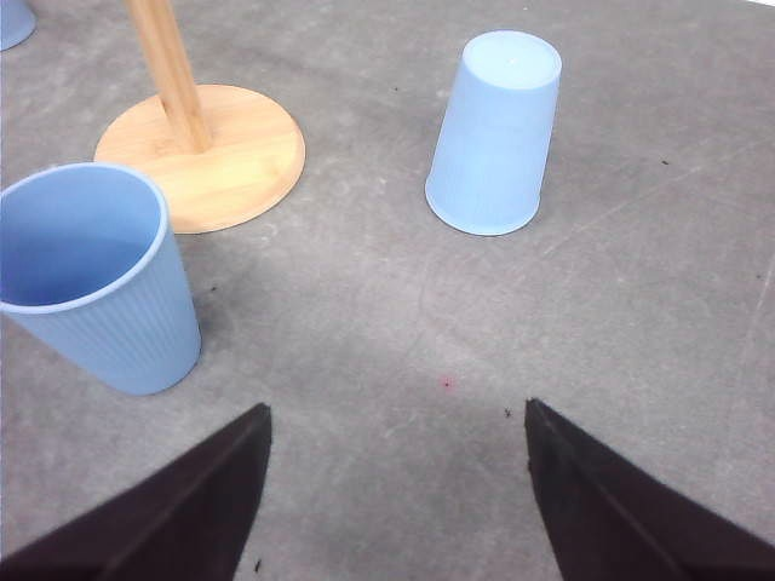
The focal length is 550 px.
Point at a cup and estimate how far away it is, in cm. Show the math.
Location: (92, 275)
Edges: (63, 165), (116, 388)
Size in pixels = √((116 - 63)² + (388 - 165)²) = 229 px
Real size ≈ 11.3 cm
Depth = focal length · real size / size in pixels = 550 · 11.3 / 229 = 27.1 cm
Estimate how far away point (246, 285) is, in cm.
34.8
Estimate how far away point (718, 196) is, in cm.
40.5
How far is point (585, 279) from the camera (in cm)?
36.0
